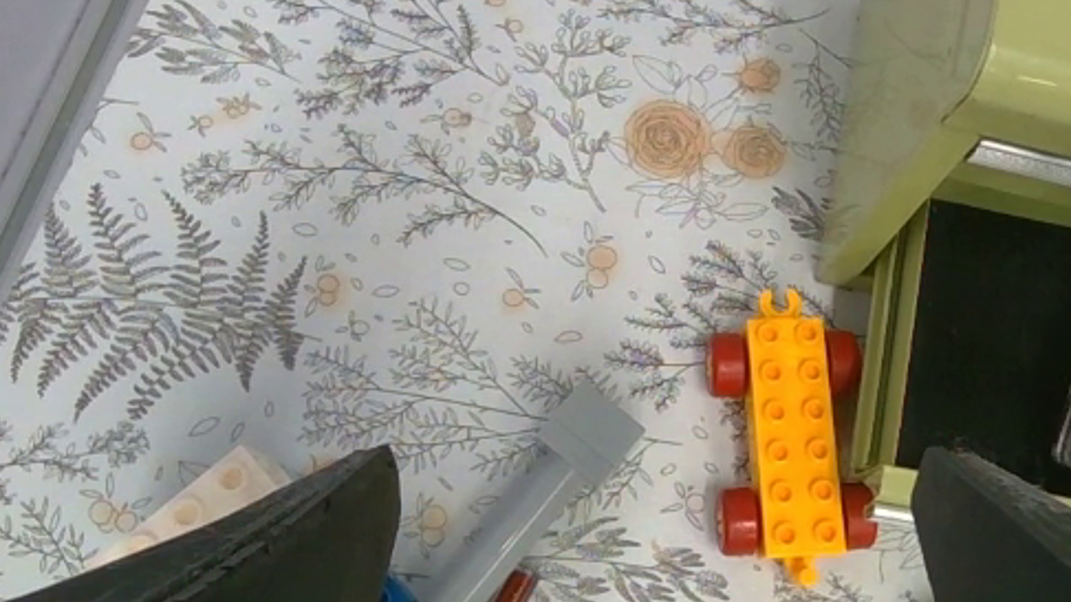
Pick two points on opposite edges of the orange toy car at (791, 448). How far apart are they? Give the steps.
True size ≈ 10.9 cm
Endpoints: (782, 308), (801, 583)
Apparent size = √((801 - 782)² + (583 - 308)²) = 276 px
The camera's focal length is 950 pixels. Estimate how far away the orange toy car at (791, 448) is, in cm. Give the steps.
Depth = focal length × true size / apparent size = 950 × 10.9 / 276 = 37.5 cm
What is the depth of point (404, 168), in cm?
41.8
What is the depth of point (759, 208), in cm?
42.9
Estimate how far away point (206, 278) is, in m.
0.397
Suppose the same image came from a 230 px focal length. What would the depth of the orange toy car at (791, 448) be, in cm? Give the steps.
Depth = focal length × true size / apparent size = 230 × 10.9 / 276 = 9.1 cm
